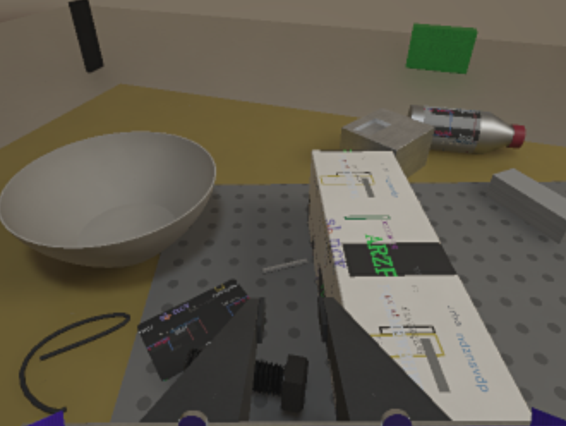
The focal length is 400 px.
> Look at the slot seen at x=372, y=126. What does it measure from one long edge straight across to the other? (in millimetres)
about 23mm
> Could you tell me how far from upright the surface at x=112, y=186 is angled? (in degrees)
about 41 deg
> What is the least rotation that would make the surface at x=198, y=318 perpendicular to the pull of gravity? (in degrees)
about 0 deg
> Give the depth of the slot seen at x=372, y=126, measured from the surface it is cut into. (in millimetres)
about 5mm
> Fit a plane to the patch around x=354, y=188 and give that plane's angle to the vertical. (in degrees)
about 90 deg
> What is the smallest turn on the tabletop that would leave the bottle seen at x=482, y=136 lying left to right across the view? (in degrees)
about 12 deg
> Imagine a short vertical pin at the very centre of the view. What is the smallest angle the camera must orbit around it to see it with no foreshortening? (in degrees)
about 38 deg
